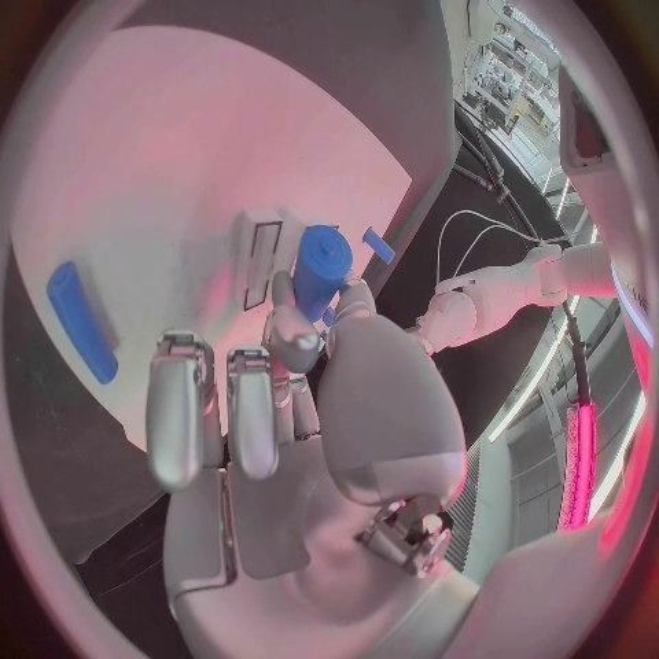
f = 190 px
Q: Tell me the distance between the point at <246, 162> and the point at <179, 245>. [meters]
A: ~0.046 m
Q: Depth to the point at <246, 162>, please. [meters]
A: ~0.072 m
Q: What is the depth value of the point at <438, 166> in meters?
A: ~0.315 m
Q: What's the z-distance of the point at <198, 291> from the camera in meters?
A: ~0.095 m
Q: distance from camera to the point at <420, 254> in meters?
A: ~0.642 m
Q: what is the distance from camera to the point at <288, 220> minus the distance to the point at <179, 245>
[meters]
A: ~0.034 m
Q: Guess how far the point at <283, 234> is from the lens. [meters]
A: ~0.108 m
